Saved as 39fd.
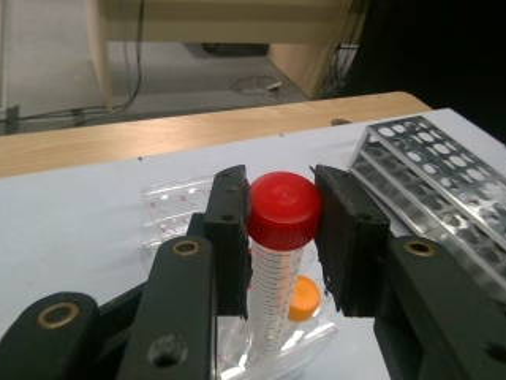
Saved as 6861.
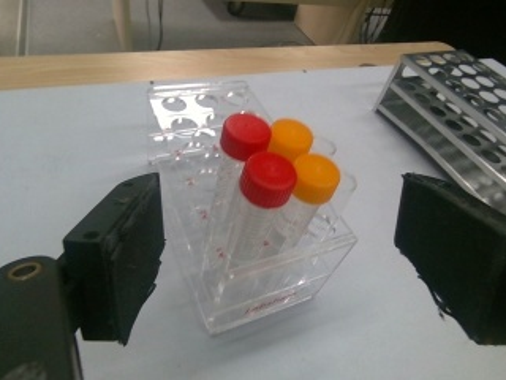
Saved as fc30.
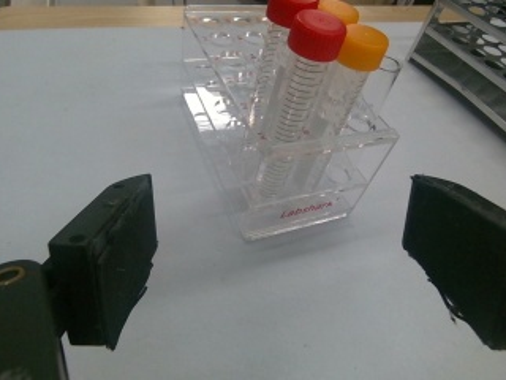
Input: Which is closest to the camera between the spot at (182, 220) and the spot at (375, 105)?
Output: The spot at (375, 105)
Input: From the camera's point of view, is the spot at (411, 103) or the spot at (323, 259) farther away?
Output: The spot at (411, 103)
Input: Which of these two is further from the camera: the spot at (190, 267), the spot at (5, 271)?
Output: The spot at (190, 267)
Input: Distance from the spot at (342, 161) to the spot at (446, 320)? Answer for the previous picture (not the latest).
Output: 0.16 m
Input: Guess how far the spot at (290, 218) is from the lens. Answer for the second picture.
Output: 0.16 m
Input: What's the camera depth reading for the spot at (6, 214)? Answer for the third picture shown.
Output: 0.20 m
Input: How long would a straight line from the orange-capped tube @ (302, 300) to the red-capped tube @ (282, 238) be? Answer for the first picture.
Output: 0.08 m
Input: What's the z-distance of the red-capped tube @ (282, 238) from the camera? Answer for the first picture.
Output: 0.10 m
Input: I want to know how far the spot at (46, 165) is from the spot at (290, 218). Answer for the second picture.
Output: 0.22 m
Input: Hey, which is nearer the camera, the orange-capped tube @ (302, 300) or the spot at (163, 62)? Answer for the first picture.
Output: The orange-capped tube @ (302, 300)
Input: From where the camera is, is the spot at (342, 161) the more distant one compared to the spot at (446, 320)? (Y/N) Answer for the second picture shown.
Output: Y
